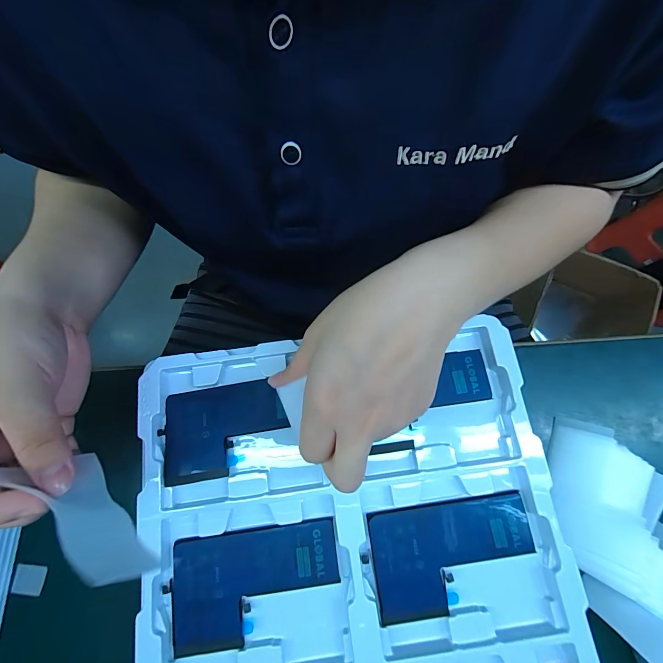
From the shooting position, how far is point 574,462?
0.260m

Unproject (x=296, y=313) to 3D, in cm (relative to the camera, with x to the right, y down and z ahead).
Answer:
(-4.0, -2.0, 36.1)

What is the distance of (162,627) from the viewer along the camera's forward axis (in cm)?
19.4

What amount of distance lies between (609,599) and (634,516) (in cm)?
5.9

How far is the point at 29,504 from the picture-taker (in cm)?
14.4

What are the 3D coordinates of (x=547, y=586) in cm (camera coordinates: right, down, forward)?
(14.1, 16.7, 20.5)

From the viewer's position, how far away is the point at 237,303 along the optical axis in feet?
1.366

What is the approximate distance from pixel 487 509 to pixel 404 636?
9.6 cm

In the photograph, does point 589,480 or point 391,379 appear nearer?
point 391,379

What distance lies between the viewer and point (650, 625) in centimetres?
20.5

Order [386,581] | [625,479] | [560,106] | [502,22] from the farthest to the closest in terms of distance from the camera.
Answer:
[625,479], [386,581], [560,106], [502,22]

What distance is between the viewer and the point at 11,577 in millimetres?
241

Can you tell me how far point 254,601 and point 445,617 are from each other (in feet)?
0.406

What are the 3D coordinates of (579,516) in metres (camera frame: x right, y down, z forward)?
(0.188, 0.141, 0.241)

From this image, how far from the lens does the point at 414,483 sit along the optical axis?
221mm

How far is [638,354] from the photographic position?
0.994 feet

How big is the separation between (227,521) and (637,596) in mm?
276

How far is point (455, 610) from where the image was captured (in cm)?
19.9

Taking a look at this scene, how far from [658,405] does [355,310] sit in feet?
1.008

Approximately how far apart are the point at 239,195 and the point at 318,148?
0.058 metres

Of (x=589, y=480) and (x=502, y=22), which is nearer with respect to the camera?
(x=502, y=22)

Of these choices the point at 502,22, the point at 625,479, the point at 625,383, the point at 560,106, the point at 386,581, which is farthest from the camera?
the point at 625,383

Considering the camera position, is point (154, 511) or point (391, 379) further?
point (154, 511)
